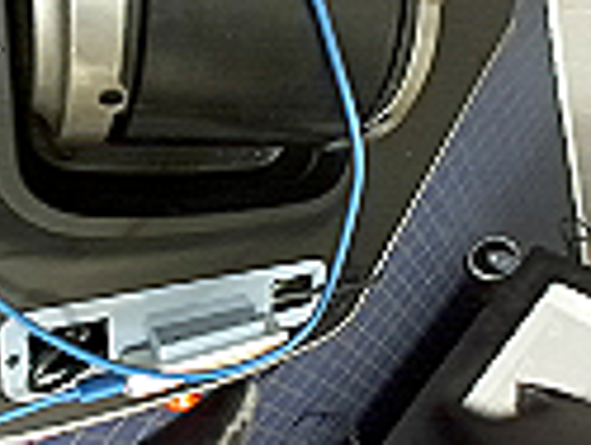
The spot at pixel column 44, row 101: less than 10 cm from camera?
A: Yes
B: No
B: No
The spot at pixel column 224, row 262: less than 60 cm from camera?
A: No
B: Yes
B: Yes
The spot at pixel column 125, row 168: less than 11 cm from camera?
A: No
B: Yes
A: No
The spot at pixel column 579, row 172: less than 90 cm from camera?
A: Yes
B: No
B: No
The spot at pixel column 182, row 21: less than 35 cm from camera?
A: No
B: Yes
B: Yes
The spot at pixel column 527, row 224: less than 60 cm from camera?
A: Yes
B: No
B: No
